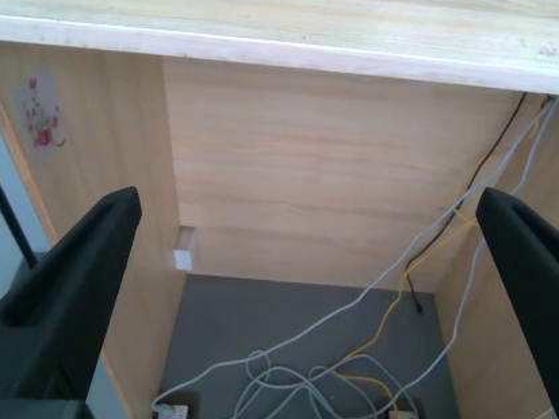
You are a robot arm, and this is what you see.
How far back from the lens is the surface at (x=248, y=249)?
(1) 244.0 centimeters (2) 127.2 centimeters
2
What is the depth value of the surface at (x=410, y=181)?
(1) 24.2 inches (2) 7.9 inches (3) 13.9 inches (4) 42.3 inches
4
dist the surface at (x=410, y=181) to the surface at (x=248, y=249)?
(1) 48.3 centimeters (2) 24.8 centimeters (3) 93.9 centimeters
1
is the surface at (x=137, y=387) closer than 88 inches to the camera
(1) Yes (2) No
1
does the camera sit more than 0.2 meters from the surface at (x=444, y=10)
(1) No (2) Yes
2
